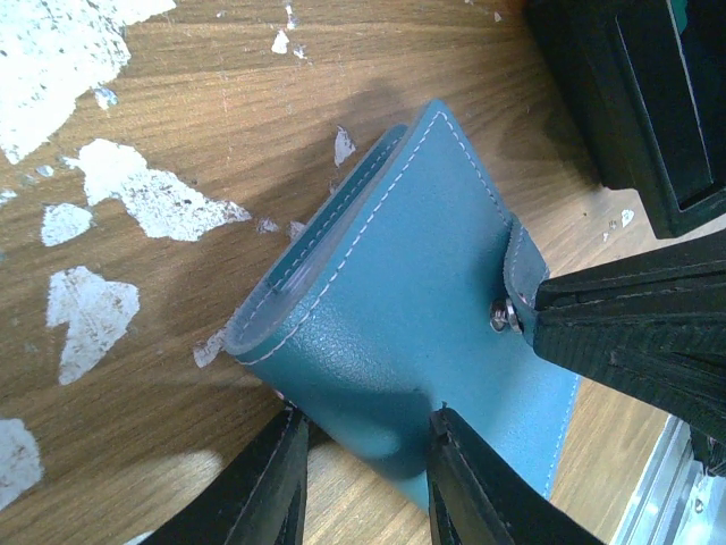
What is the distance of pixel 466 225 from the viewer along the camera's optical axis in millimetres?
108

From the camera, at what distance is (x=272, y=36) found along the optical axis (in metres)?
0.10

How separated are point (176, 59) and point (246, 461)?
7.3 centimetres

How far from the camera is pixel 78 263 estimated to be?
0.07 metres

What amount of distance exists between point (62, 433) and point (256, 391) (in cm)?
3.4

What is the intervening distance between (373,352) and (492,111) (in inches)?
4.16

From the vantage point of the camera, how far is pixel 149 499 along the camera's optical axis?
0.08 metres

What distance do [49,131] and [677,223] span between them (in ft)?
0.69

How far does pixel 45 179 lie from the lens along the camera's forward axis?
2.72 inches

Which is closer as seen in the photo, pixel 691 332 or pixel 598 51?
pixel 691 332

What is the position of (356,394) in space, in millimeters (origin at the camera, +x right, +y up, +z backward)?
(-1, -22, -84)

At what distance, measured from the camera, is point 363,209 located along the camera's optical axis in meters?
0.09

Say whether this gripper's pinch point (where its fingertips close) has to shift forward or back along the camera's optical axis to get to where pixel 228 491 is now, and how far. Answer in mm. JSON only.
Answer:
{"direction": "back", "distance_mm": 34}

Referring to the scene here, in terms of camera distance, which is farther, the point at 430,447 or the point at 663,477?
the point at 663,477

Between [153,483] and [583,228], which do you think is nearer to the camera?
[153,483]

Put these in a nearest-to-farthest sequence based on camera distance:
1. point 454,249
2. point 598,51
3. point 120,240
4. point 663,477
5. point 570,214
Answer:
point 120,240
point 454,249
point 598,51
point 570,214
point 663,477

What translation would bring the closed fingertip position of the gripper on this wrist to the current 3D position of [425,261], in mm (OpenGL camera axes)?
(13, 38, -2)

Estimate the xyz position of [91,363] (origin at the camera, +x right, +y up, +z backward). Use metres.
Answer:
(-0.045, -0.014, -0.073)

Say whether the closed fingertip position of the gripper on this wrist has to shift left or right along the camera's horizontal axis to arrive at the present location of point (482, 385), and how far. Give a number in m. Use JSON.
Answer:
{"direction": "right", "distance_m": 0.029}

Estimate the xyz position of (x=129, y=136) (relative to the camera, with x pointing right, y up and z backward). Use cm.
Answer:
(-4.0, 2.5, -7.7)

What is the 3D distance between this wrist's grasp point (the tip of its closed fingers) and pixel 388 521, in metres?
0.04

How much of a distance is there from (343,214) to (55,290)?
52mm

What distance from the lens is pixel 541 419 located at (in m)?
0.13

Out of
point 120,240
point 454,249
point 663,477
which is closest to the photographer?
point 120,240

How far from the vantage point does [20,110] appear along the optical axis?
6.7 centimetres

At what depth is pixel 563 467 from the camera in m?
0.18

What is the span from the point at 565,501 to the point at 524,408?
0.09 metres
